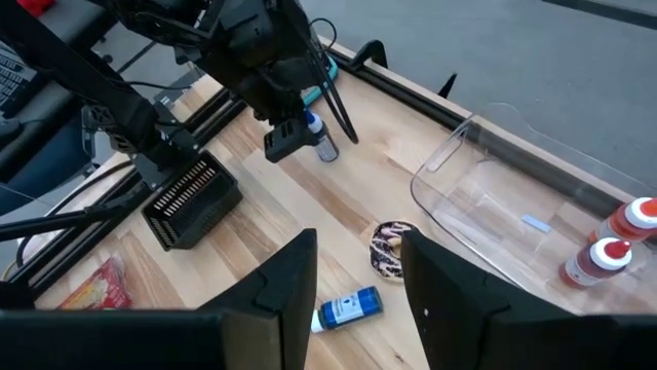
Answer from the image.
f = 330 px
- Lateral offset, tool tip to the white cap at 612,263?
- Right by 250 mm.
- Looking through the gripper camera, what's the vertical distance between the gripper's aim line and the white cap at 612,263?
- Down by 117 mm.
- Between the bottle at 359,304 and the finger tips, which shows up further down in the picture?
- The bottle at 359,304.
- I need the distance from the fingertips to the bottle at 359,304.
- 335 mm.
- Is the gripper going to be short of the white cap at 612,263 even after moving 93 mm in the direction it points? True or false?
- True.
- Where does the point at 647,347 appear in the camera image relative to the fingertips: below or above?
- Below.
